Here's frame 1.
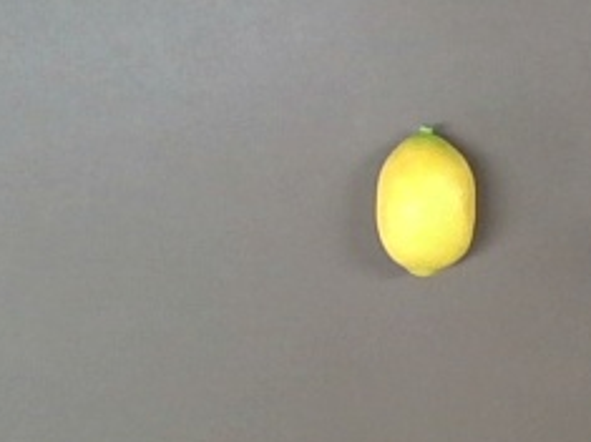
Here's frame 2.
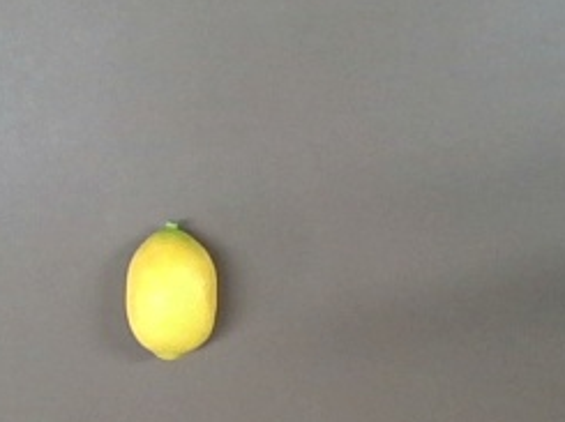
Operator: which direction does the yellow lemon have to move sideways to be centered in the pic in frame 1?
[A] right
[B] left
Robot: B
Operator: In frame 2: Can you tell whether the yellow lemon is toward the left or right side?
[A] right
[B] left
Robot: B
